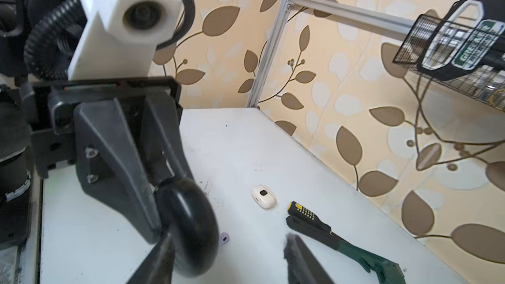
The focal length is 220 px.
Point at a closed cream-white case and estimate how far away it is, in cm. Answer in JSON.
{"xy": [263, 196], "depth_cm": 47.2}
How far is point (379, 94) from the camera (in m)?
0.614
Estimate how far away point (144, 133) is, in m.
0.164
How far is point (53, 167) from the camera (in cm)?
14.8
